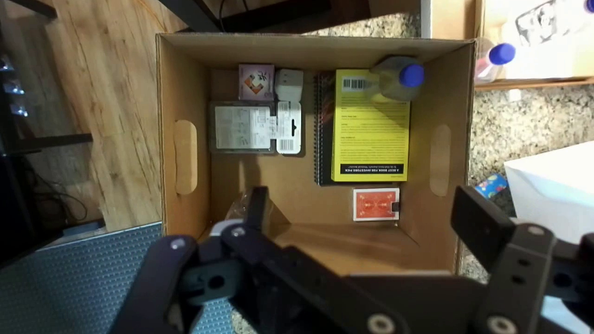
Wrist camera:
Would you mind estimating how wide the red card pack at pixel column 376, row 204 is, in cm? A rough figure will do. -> 7 centimeters
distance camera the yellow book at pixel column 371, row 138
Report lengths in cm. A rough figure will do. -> 63 centimeters
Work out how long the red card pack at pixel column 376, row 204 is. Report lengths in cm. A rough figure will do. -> 9 centimeters
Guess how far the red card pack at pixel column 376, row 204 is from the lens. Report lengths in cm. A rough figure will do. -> 68 centimeters
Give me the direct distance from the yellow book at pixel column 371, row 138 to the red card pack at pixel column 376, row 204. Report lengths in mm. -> 135 millimeters
